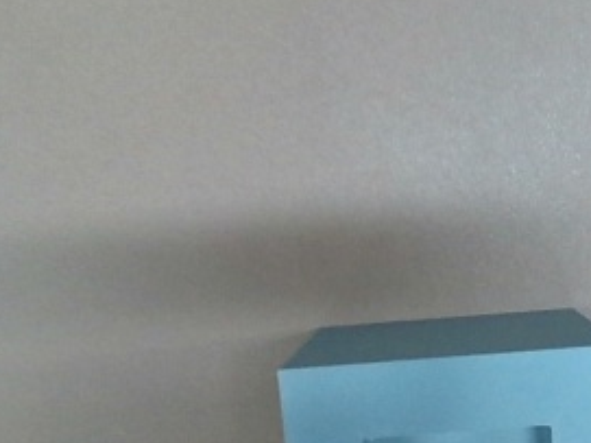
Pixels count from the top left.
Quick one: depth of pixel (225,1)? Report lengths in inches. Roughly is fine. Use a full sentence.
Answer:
From the viewpoint of this photo, pixel (225,1) is 12 inches away.
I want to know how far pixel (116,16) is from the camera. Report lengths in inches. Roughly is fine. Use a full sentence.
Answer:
Pixel (116,16) lies at roughly 12 inches from the camera.
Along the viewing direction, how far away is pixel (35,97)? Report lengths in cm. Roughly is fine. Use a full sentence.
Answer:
In camera coordinates, pixel (35,97) has a depth of 31 centimetres.
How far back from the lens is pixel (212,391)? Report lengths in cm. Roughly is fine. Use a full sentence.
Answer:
The camera sees pixel (212,391) at a depth of 30 centimetres.
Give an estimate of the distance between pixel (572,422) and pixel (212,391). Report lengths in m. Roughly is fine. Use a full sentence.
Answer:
The segment joining pixel (572,422) and pixel (212,391) has a length of 0.14 metres.
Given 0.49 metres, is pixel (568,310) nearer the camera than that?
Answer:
Yes.
